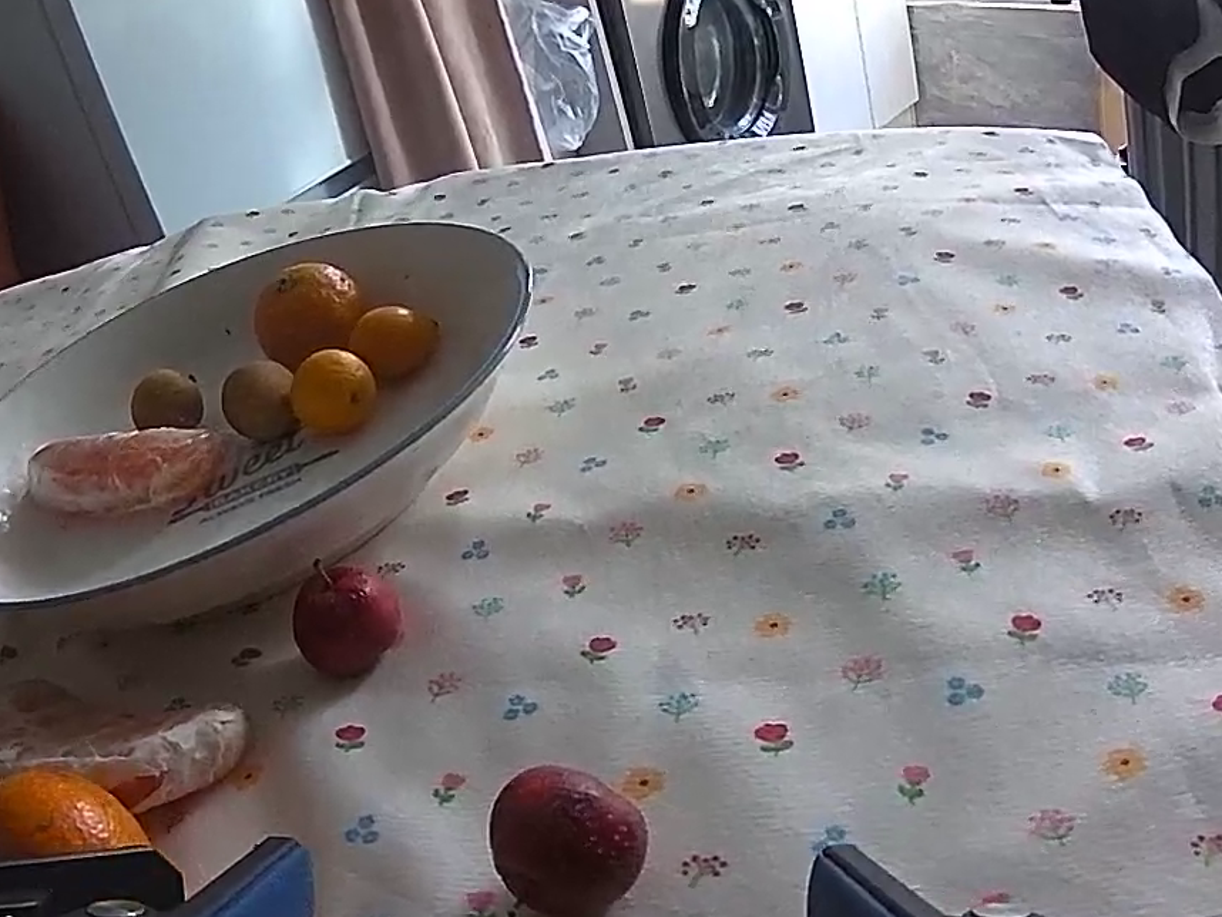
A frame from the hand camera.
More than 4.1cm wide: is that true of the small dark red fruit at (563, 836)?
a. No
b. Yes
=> a. No
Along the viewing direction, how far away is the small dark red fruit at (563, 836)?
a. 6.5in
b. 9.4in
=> a. 6.5in
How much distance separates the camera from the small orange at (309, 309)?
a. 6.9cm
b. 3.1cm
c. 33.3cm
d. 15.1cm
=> c. 33.3cm
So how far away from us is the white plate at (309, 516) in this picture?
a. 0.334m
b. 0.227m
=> b. 0.227m
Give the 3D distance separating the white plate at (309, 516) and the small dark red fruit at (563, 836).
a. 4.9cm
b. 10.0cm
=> b. 10.0cm
